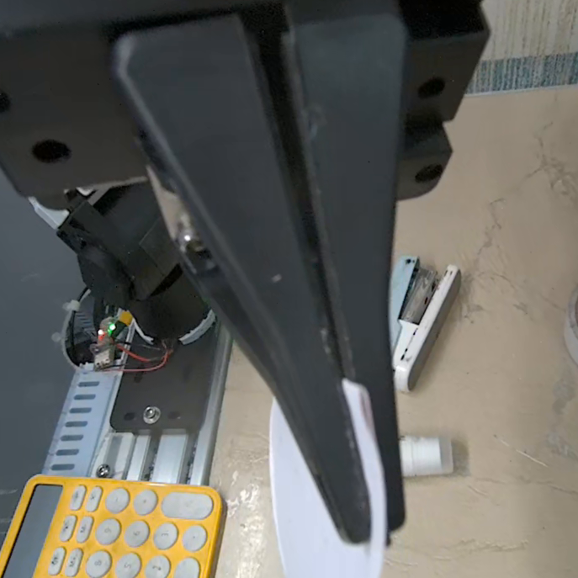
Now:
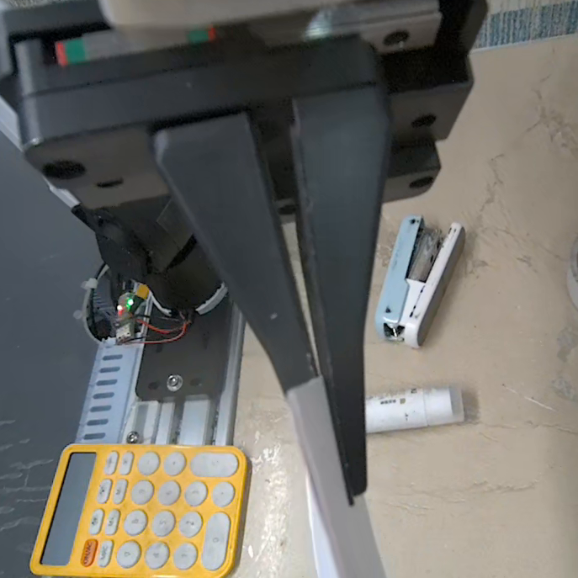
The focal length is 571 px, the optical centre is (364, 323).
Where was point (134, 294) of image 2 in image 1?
[116, 319]
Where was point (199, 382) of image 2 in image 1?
[178, 415]
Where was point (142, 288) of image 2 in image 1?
[125, 314]
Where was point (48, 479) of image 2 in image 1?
[9, 511]
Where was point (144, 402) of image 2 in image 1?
[118, 434]
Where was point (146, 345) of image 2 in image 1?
[125, 373]
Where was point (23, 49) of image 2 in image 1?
moved
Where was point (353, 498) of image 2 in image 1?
moved
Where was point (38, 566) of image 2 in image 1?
out of view
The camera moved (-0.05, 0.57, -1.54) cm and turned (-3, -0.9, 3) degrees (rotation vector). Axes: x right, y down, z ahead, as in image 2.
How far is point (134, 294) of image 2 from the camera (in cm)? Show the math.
In image 1: (116, 319)
Lens distortion: small
With the camera's turn undone = (116, 319) rotated by (3, 0.9, -3) degrees = (126, 302)
Shift in x = 126 − 134 = -8 px, too small to triangulate
Depth ≈ 49.6 cm
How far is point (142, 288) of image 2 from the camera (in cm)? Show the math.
In image 1: (125, 314)
Lens distortion: small
With the camera's turn undone = (125, 314) rotated by (3, 0.9, -3) degrees = (134, 296)
Shift in x = 134 − 142 = -8 px, too small to triangulate
Depth ≈ 49.5 cm
